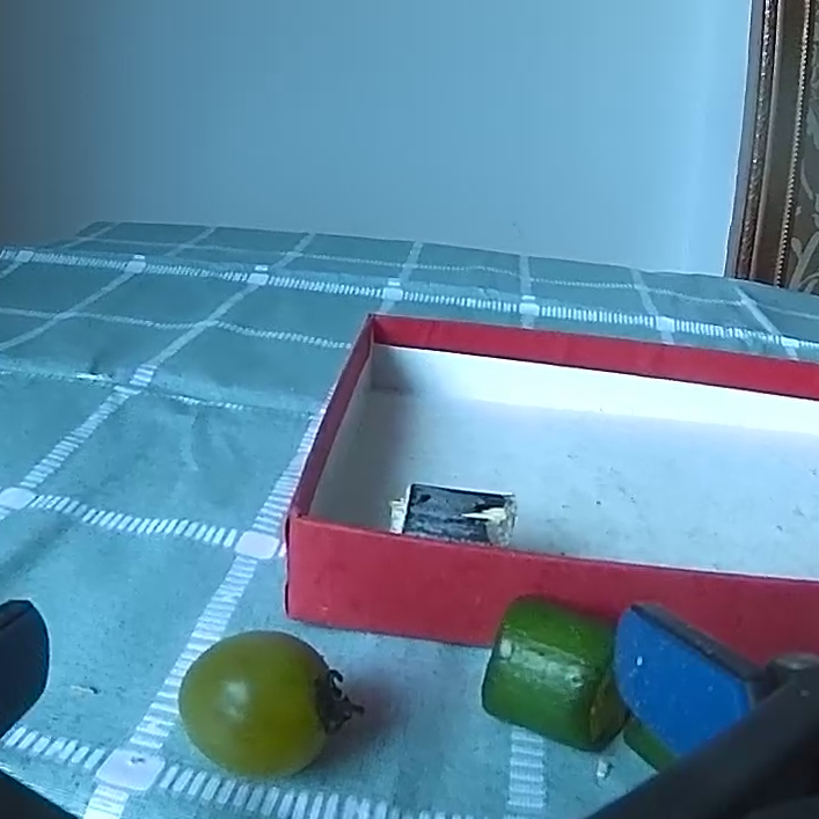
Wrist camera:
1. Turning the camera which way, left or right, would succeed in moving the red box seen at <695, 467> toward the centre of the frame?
right
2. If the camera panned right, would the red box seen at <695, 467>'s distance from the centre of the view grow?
no
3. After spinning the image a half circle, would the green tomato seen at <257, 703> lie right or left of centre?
right
